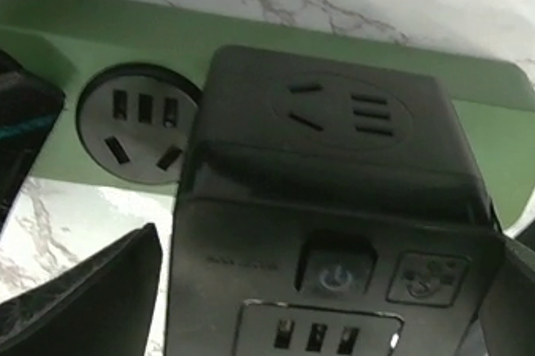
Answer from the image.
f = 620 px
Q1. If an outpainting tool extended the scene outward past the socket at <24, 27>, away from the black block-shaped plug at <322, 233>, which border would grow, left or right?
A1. left

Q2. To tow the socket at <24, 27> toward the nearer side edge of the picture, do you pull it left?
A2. yes

